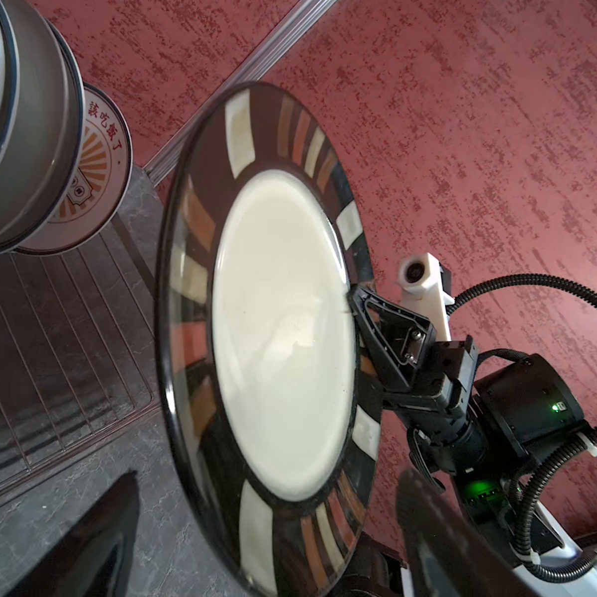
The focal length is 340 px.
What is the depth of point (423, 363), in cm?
26.0
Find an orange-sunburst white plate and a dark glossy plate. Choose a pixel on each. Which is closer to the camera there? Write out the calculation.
Orange-sunburst white plate: at (87, 208), depth ≈ 35.1 cm
Dark glossy plate: at (282, 544), depth ≈ 12.9 cm
Comparison: 12.9 < 35.1
Answer: dark glossy plate
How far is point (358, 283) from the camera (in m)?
0.255
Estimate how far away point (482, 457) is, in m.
0.293
